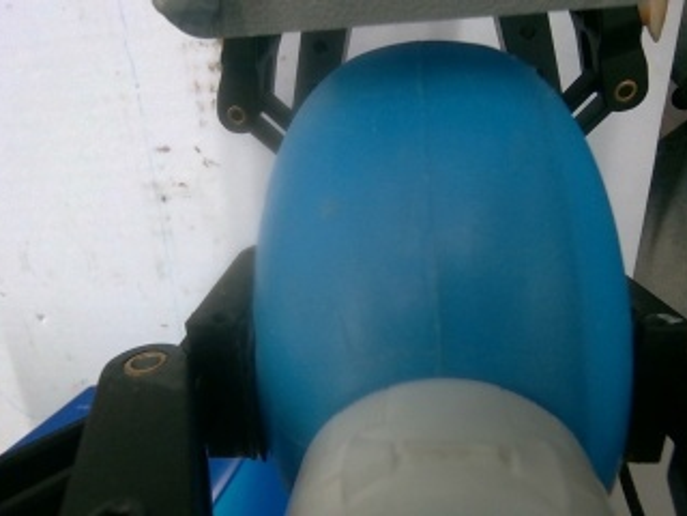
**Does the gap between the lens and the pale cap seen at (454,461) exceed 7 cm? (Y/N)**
N.

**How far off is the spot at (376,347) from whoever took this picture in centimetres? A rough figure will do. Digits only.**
7

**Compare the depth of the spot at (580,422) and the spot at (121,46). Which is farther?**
spot at (121,46)

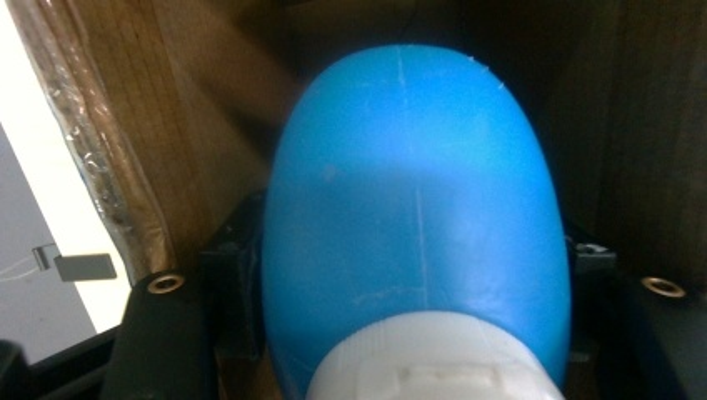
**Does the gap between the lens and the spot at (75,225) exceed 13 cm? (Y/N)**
Y.

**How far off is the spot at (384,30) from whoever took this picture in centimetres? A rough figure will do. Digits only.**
18

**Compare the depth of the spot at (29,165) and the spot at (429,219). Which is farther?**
spot at (29,165)

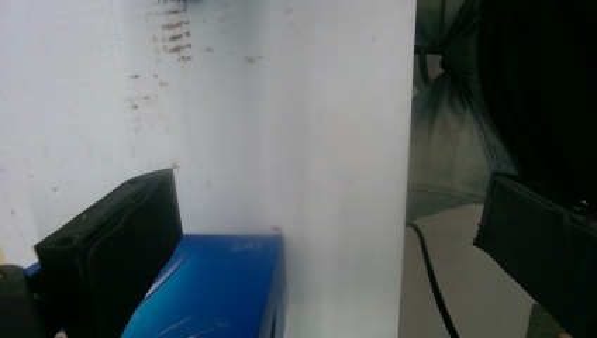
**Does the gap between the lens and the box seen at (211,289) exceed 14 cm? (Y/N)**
Y.

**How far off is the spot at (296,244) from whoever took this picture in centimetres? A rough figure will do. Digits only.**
36

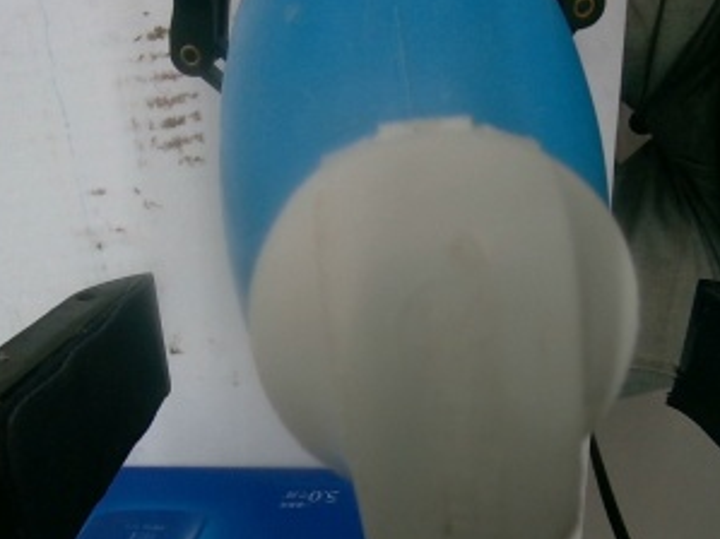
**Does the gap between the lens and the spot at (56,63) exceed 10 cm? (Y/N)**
Y.

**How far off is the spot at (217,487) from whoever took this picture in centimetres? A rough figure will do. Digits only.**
32

